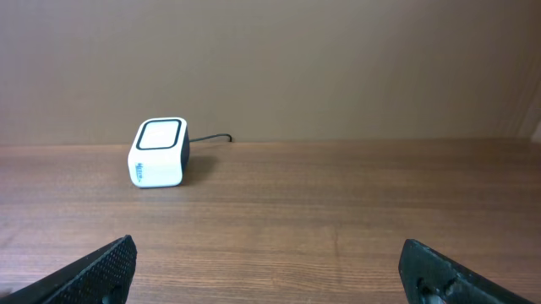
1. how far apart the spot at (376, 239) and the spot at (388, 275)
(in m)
Roughly 0.056 m.
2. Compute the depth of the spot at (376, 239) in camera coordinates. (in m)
Roughly 0.346 m.
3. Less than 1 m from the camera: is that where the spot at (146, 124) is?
Yep.
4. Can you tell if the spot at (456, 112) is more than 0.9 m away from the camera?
Nope.
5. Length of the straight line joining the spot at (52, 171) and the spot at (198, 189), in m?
Roughly 0.329 m.
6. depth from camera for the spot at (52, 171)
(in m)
Roughly 0.550 m.
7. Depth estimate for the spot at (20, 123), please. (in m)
Roughly 0.650 m.
